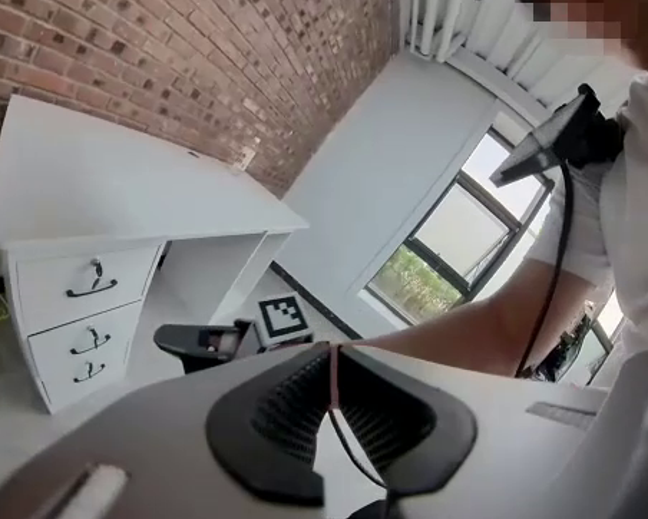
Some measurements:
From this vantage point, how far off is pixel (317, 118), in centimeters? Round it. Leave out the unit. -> 157
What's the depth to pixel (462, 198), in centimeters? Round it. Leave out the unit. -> 204
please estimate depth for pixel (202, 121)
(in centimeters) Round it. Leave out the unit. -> 84
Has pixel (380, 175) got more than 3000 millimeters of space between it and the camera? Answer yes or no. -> No
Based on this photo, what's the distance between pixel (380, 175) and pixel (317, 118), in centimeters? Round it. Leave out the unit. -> 77
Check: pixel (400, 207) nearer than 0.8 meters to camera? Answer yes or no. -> No
